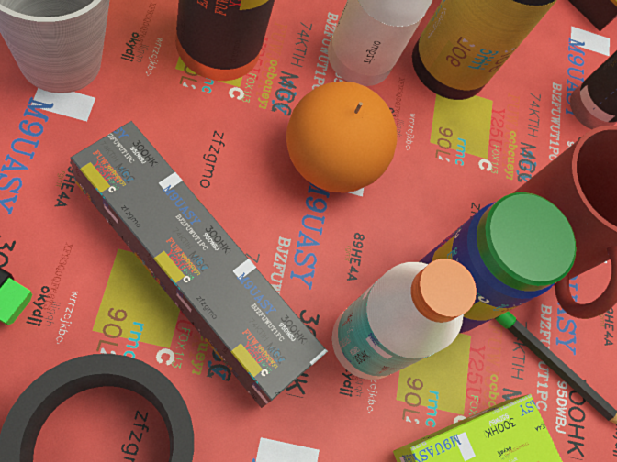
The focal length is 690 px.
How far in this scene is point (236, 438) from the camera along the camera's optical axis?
0.42m

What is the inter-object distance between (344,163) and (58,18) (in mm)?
188

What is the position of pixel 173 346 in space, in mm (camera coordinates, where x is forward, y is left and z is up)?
(432, 84, -72)

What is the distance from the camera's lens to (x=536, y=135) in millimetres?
555

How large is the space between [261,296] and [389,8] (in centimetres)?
20.6

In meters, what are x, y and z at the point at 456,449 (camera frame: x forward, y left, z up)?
(0.415, -0.090, -0.132)

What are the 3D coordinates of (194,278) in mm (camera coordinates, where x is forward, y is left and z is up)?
(411, 68, -28)

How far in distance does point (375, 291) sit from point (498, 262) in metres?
0.07

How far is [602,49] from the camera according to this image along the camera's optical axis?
604mm

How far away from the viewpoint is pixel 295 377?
1.324ft

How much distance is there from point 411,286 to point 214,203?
0.570 ft

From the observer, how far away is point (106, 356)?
37.5cm

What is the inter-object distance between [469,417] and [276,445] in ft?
0.42

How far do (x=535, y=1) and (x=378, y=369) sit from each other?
254 mm

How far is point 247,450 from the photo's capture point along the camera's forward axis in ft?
1.38

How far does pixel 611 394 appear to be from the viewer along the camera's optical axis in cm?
48.8

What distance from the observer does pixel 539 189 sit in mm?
452

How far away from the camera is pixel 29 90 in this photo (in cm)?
47.1
